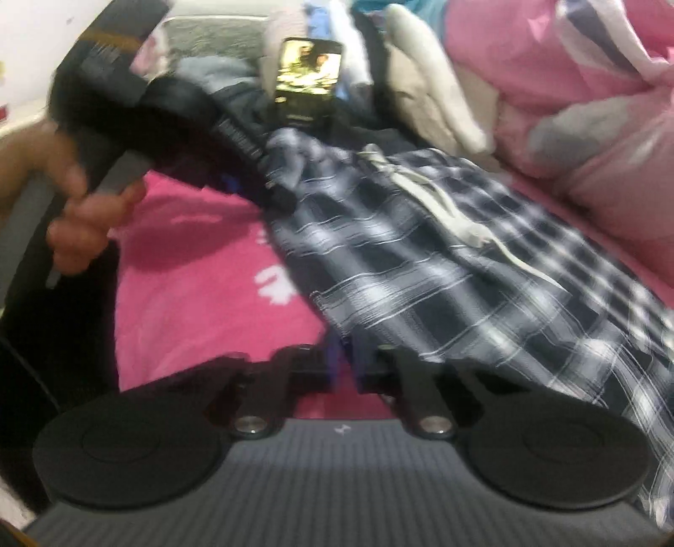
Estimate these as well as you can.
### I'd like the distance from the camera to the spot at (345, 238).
22.4 centimeters.

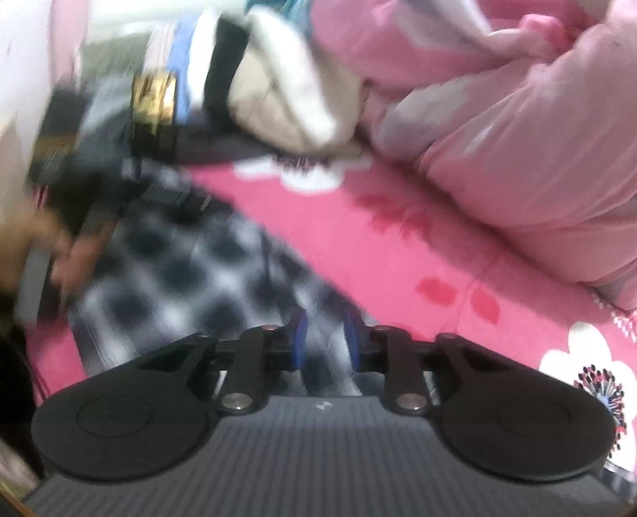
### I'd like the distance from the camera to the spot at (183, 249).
27.7 centimeters.

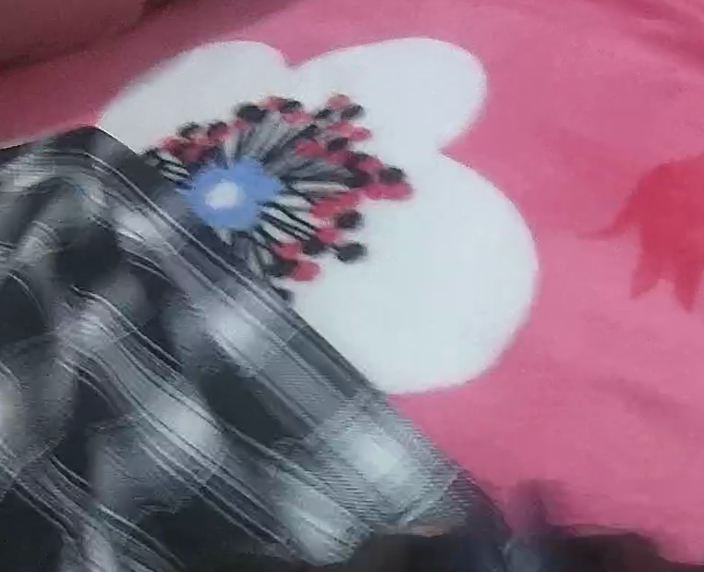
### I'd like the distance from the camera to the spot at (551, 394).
16.2 centimeters.

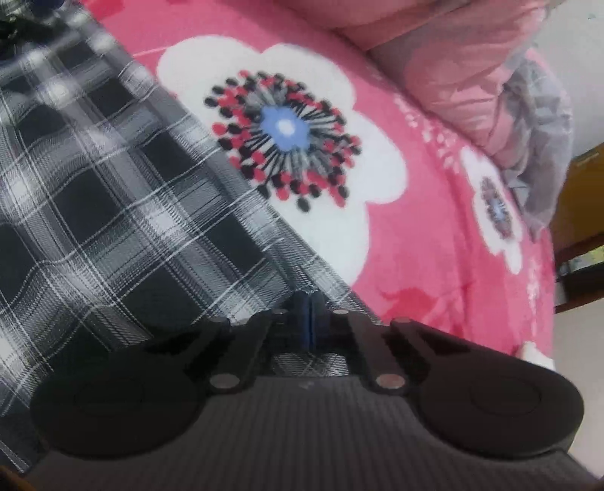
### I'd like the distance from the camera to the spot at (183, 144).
14.2 centimeters.

